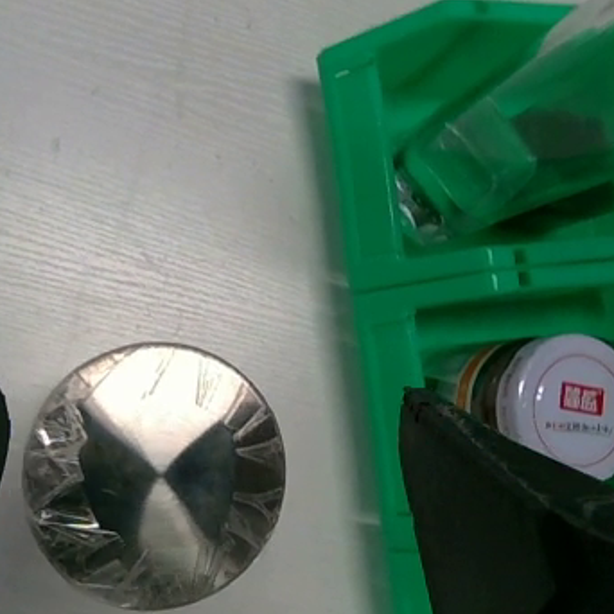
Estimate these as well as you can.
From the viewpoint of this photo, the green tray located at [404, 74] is 0.355 metres away.
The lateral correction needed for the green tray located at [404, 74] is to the right.
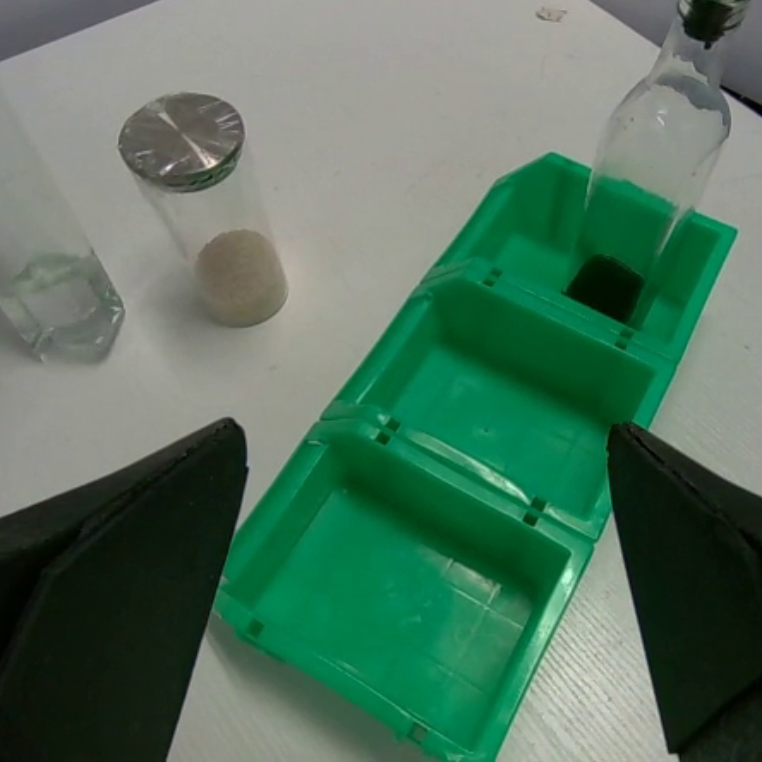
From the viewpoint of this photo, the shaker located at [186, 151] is 0.369 metres away.
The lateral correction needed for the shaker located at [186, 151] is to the left.
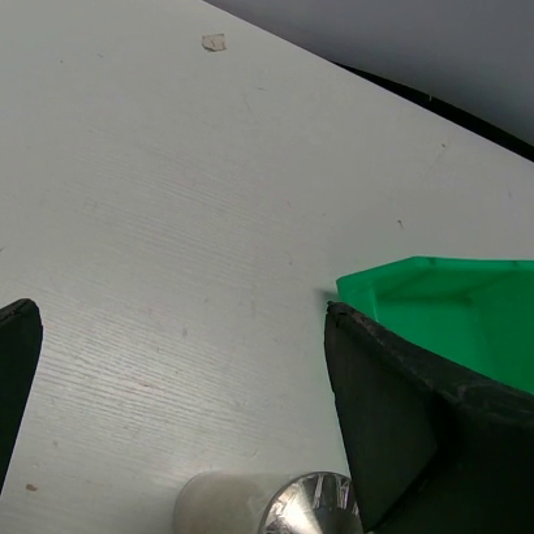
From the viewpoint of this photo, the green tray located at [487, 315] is 0.488 metres away.
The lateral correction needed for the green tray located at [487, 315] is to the right.
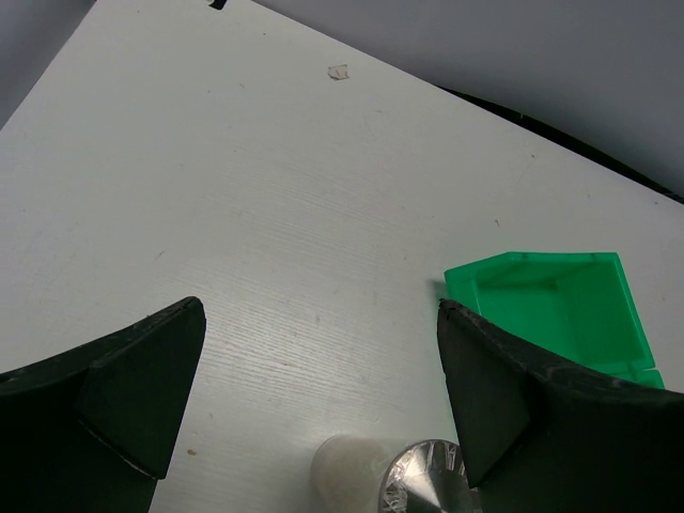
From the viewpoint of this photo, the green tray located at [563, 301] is 0.490 metres away.
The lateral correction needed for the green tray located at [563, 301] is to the right.
